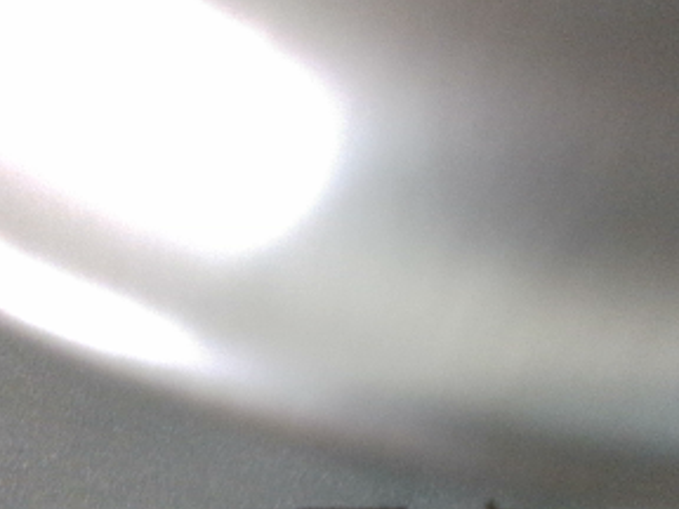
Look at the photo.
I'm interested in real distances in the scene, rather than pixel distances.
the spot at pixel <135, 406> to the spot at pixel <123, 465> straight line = 0.026 metres
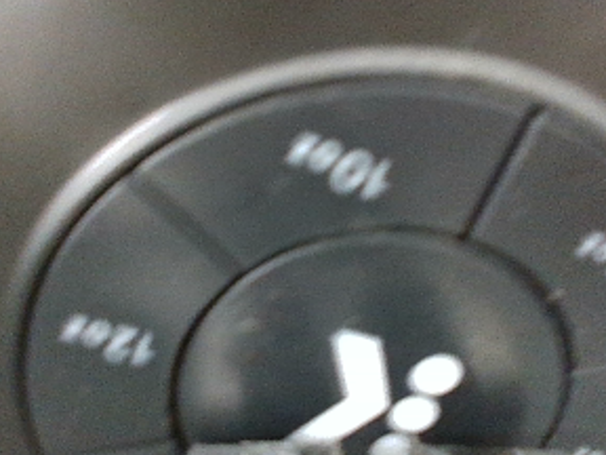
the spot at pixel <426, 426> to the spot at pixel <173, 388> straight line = 0.026 metres
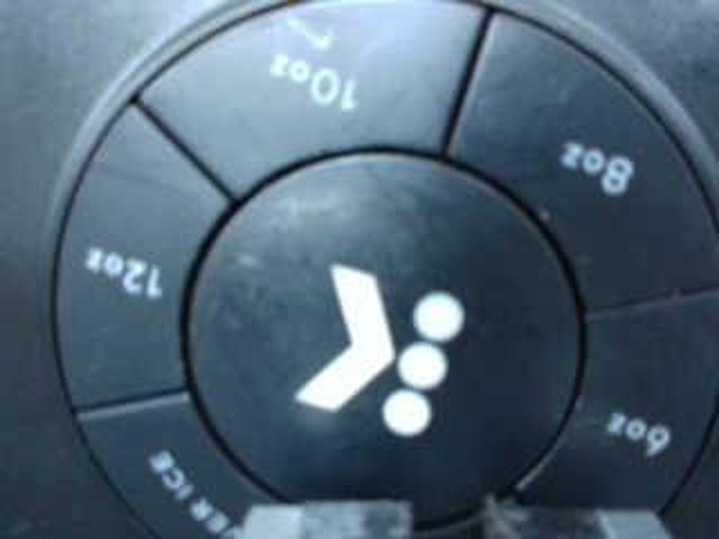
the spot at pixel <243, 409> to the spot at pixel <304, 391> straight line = 0.007 metres
